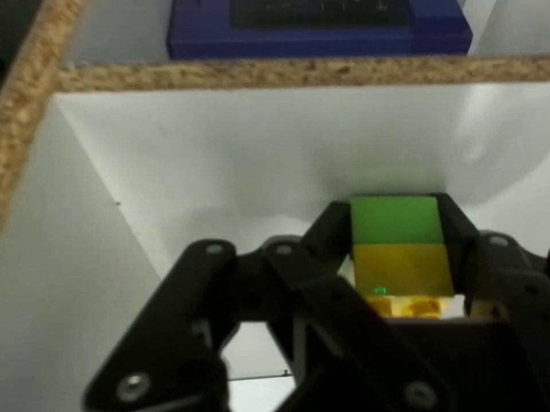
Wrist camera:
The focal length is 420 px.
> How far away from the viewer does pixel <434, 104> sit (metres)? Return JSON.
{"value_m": 0.12}
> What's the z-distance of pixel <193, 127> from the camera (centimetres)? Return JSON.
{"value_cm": 13}
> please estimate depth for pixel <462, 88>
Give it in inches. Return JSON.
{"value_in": 5}
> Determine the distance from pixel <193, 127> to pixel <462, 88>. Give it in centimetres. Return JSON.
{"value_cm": 8}
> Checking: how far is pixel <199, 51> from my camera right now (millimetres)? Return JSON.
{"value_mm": 264}
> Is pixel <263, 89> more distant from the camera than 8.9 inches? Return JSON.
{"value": false}
